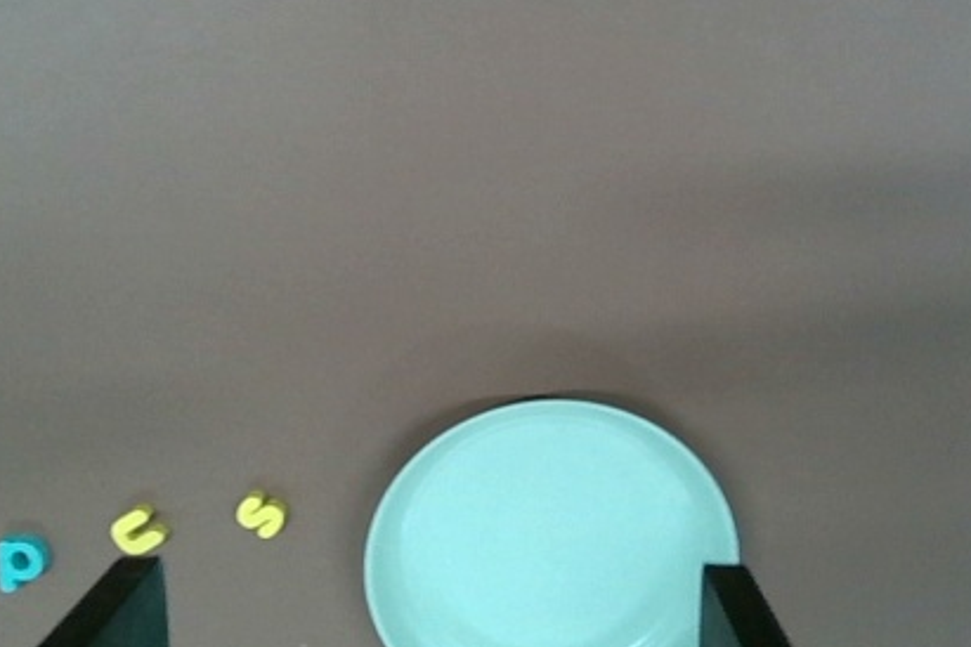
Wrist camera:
1. Current distance from fingertips to the blue plate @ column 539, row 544?
approx 354 millimetres
